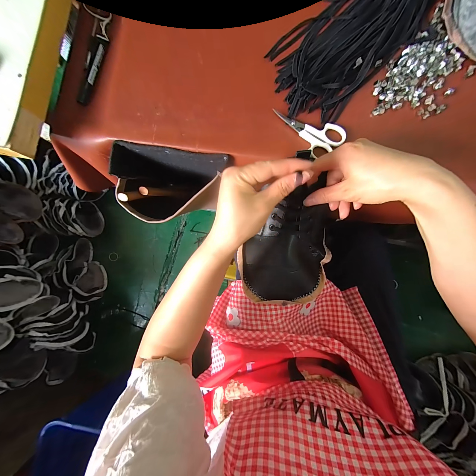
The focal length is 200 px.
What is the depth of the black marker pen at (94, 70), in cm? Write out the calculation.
Edges: (101, 36), (81, 105)
Physical size across the line of sight ~ 13.3 cm
Size in the image = sqrt((101 - 81)**2 + (105 - 36)**2) = 72 px
Distance from the camera = focal length * physical size / size in the image = 200 * 13.3 / 72 = 36.9 cm
